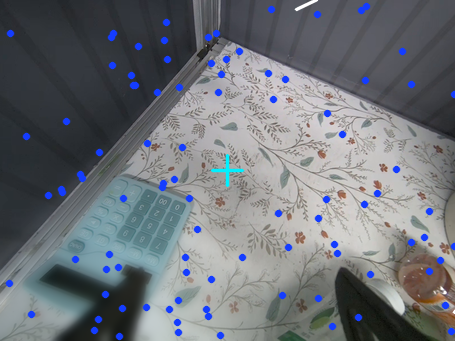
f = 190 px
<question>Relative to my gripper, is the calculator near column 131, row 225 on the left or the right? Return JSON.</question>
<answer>{"result": "left"}</answer>
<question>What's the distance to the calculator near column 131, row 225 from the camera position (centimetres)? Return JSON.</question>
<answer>{"result_cm": 24.1}</answer>
